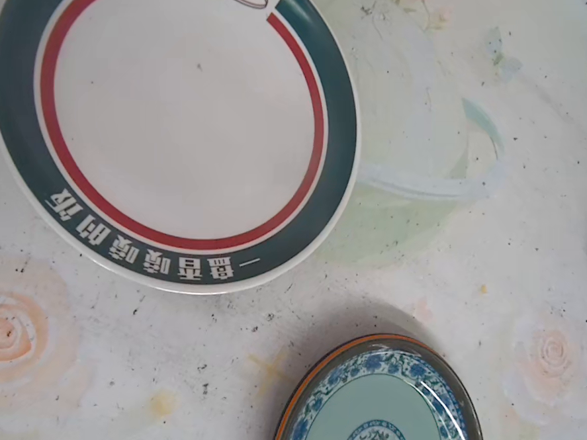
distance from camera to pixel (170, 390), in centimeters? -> 24.0 centimeters
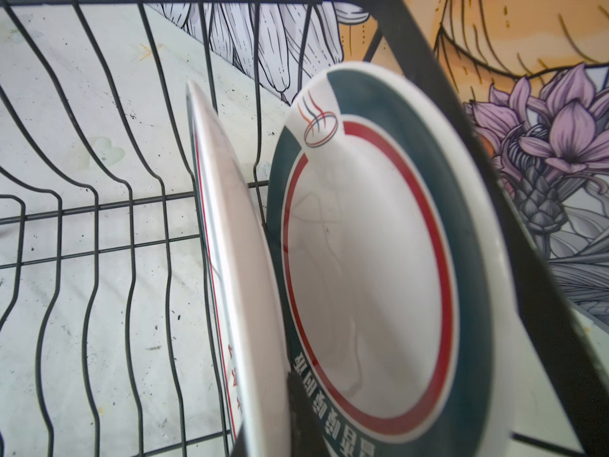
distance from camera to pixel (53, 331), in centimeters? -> 17.3 centimeters
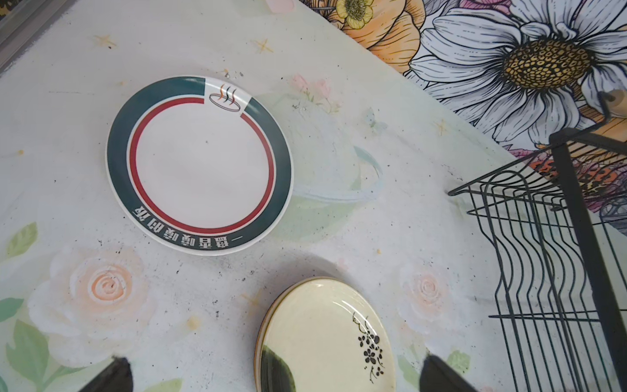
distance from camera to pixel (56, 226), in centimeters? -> 23.5 centimeters
